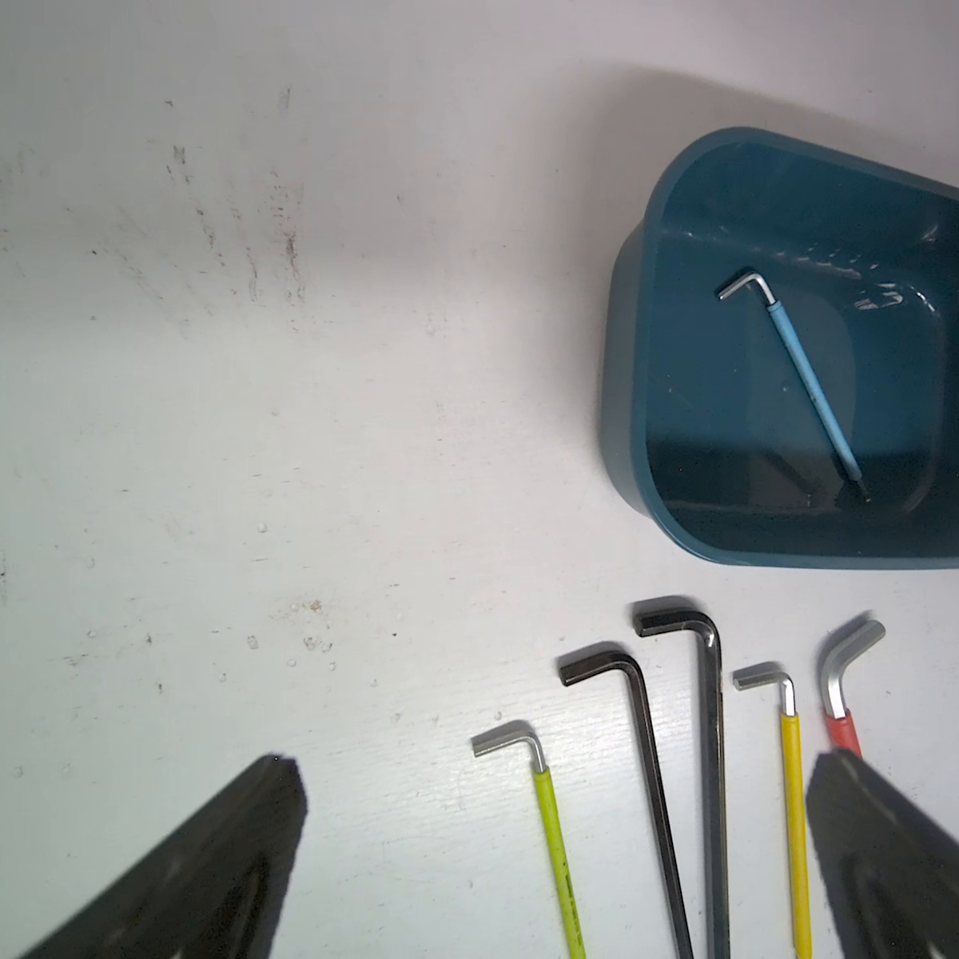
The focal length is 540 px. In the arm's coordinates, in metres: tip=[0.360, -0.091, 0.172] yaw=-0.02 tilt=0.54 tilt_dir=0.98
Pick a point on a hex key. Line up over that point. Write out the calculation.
Hex key: at (602, 661)
Where the gripper would land: (452, 582)
Gap right in the image ≈ 0.073 m
Gap up in the image ≈ -0.040 m
Image right, in the arm's axes = (cos(yaw), sin(yaw)) = (cos(-0.02), sin(-0.02)) = (1.000, -0.020)
Image up, in the arm's axes = (-sin(yaw), cos(yaw)) = (0.020, 1.000)
Move = gap right · image right + gap up · image up = 0.073 · (1.000, -0.020) + (-0.040) · (0.020, 1.000) = (0.072, -0.041) m
Target = tip + move = (0.360, -0.091) + (0.072, -0.041) = (0.432, -0.132) m
Distance to move = √(0.072² + (-0.041)²) = 0.083 m
Lined up before moving (within 0.02 m)? 0.083 ≥ 0.02, so no
